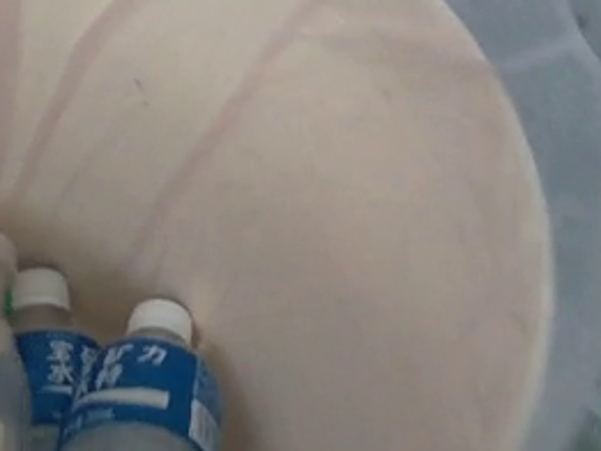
1. The spot at (x=295, y=320) or the spot at (x=588, y=291): which one is nearer the camera? Reply in plain English.
It's the spot at (x=588, y=291).
2. How far into the scene is the spot at (x=107, y=394), counting from the camera? No need to be exact. Reply in plain English.
It's roughly 14 in from the lens.
3. Give the depth of the spot at (x=240, y=8) relative to the camera. No need to be exact. Reply in plain English.
Around 12 in.
4. Quick one: the spot at (x=360, y=81) or the spot at (x=12, y=125), which is farther out from the camera? Reply in plain English.
That would be the spot at (x=12, y=125).
5. Can you tell how far the spot at (x=413, y=37) is from the camera? No need to be exact. Reply in plain English.
The depth is 10 in.
6. how far away is the spot at (x=413, y=37) from the spot at (x=295, y=320)
No need to be exact. Reply in plain English.
5 in or so.
